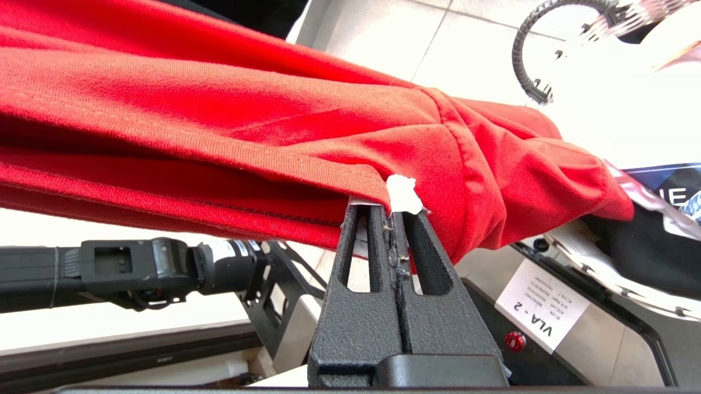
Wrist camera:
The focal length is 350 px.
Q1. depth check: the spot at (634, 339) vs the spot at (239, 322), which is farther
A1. The spot at (239, 322)

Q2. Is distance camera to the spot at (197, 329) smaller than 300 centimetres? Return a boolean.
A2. True

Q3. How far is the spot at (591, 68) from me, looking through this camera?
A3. Approx. 44.1 centimetres

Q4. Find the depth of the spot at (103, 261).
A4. Approx. 43.5 centimetres

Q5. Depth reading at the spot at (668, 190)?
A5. Approx. 35.5 centimetres

